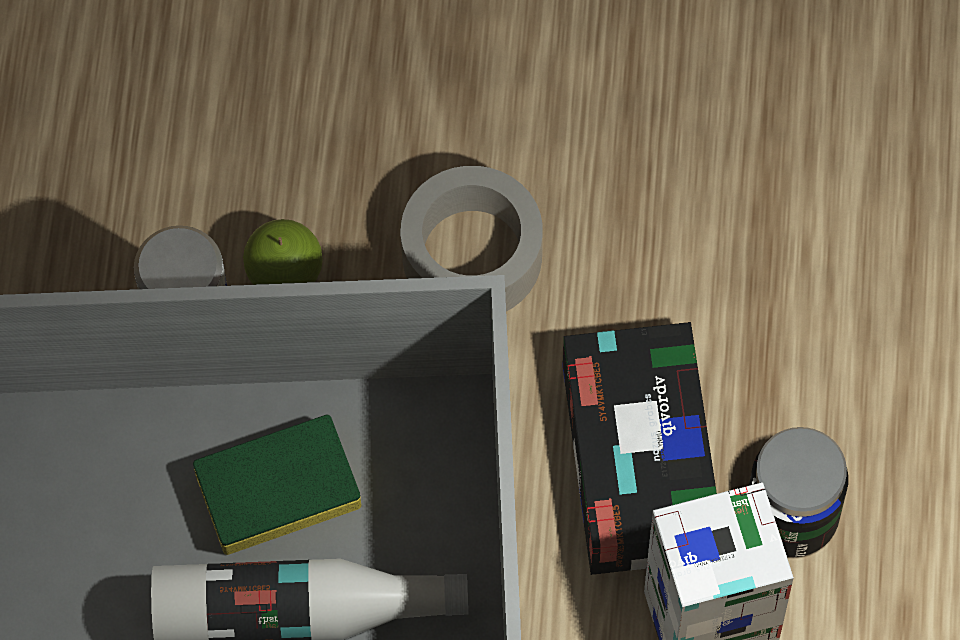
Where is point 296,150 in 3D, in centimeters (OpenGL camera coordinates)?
(-14.5, 13.4, -282.6)

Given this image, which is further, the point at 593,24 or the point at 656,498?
the point at 593,24

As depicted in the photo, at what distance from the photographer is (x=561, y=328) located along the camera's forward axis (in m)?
2.77

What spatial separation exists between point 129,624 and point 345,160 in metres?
0.41

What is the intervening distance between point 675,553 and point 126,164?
23.48 inches

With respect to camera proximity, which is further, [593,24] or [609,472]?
[593,24]

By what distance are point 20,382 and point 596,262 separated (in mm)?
453

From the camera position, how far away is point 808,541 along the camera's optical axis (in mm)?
2657

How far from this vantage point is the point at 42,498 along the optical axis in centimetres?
271.2

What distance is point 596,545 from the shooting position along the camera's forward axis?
2.63 metres

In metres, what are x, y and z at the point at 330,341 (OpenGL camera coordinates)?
(-0.112, -0.016, -2.675)

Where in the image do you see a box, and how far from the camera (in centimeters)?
(634, 435), 266.4 centimeters

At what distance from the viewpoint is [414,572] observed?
8.815ft

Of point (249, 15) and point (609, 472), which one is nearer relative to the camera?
point (609, 472)

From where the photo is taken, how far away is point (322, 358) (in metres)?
2.71

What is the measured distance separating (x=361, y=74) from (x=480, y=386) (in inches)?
11.20

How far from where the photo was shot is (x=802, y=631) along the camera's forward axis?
8.759ft

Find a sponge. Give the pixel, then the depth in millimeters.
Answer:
[277,484], 2685 millimeters

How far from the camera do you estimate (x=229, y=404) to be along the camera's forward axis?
2.74 metres
